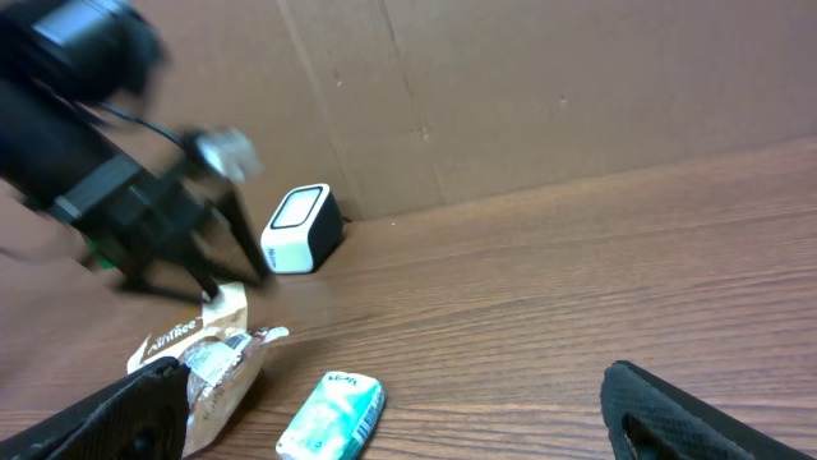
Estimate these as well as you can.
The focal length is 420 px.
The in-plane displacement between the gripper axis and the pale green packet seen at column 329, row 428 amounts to 5 centimeters left and 18 centimeters down.
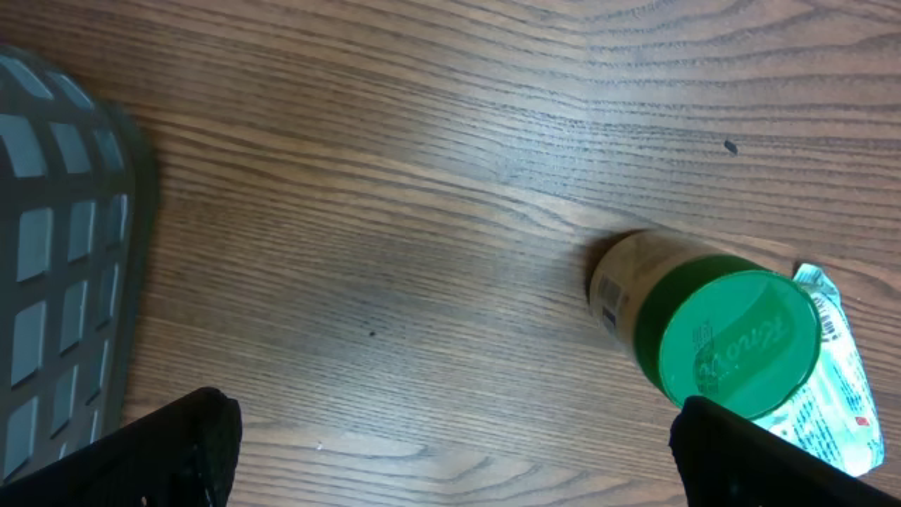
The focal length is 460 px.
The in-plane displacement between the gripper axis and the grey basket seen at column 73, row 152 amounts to 13 centimeters left and 3 centimeters up.
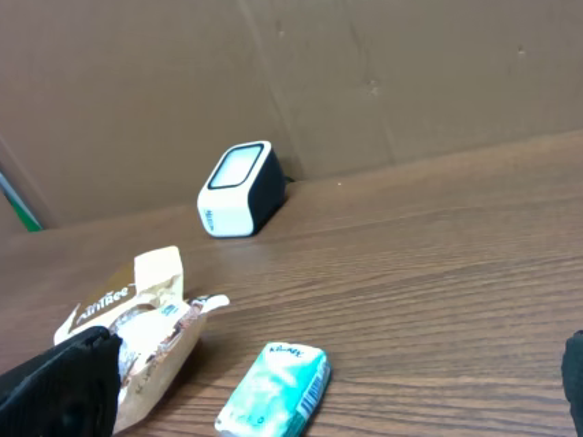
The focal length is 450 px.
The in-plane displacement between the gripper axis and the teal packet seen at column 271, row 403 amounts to 5 centimeters left and 18 centimeters down.
